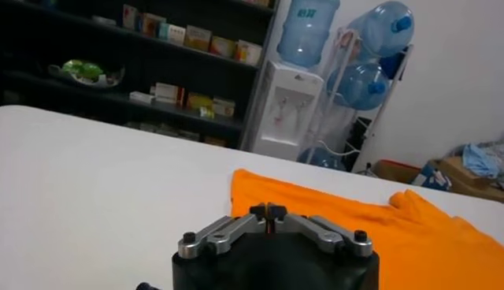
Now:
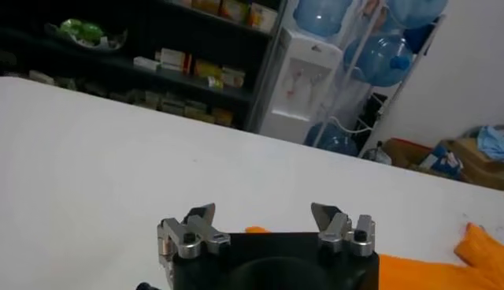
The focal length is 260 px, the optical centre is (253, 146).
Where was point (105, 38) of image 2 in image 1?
[103, 75]
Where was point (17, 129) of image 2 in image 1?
[23, 146]
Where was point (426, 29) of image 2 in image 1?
[398, 57]
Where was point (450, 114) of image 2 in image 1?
[433, 135]
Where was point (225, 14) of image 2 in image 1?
[214, 50]
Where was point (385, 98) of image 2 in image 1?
[369, 121]
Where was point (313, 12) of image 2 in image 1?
[294, 46]
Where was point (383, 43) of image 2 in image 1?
[361, 71]
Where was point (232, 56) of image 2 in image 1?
[223, 88]
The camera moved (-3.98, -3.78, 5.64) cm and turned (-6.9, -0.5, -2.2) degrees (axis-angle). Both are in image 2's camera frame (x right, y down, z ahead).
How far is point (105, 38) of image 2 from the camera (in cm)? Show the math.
Same point in image 1: (103, 75)
Lens distortion: small
With the camera's turn undone = (103, 75) rotated by (6.9, 0.5, 2.2) degrees = (103, 34)
Disparity in y = 34 - 38 = -4 px, too small to triangulate
Depth ≈ 135.9 cm
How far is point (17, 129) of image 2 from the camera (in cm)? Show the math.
Same point in image 1: (23, 146)
Lens distortion: small
With the camera's turn undone = (23, 146) rotated by (6.9, 0.5, 2.2) degrees = (26, 106)
Disparity in y = 106 - 129 = -23 px
Pixels from centre = 106 - 146 = -40 px
Depth = (focal length * move down - pixels from centre * move ahead) / disparity = (260 * (-3.78) - (-40) * 5.64) / (-23) = (-982.8 - (-225.6)) / (-23) = -757.2 / (-23) = 32.9 cm
